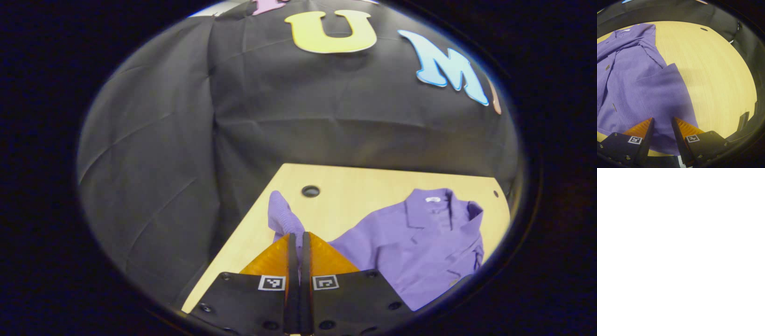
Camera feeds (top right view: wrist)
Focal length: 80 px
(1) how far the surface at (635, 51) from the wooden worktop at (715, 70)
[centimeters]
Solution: about 24.3 cm
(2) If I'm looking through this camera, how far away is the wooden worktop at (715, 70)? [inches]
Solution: about 7.9 in
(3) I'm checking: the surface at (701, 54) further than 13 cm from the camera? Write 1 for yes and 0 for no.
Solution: 1
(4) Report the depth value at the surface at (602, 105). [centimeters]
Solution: about 9.6 cm
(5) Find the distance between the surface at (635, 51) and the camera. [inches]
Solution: about 6.7 in
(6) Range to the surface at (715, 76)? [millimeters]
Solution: about 189 mm
